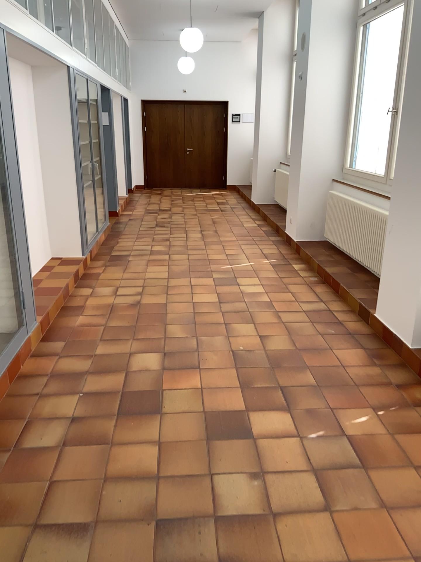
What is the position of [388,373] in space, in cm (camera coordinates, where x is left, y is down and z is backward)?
(-121, 66, -317)

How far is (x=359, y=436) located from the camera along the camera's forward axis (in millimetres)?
2506

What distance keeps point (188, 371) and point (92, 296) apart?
1.65m

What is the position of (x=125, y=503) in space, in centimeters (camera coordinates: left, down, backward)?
(37, 99, -204)

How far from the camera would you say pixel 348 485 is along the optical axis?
7.11 ft

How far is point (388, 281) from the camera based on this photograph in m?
3.65

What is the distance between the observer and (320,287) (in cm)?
475

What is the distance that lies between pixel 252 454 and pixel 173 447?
1.32 feet

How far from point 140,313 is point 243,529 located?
2.37m

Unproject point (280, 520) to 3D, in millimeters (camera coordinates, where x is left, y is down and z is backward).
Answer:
(-299, 1031, -1972)

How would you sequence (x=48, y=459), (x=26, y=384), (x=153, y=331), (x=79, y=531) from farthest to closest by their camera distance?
(x=153, y=331) → (x=26, y=384) → (x=48, y=459) → (x=79, y=531)

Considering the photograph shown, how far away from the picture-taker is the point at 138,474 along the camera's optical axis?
7.25ft

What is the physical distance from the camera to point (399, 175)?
11.1ft

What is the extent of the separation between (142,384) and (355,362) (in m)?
1.49

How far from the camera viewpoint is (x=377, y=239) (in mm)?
4348

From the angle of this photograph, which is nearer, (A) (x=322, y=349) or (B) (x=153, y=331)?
(A) (x=322, y=349)

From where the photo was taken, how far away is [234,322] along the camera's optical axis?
3.91 m

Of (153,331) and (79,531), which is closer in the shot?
(79,531)

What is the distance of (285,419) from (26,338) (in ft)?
6.08

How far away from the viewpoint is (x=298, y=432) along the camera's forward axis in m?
2.53

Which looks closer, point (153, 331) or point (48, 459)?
point (48, 459)

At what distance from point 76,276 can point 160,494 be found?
316 cm

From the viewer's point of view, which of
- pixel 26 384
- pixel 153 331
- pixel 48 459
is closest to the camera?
pixel 48 459
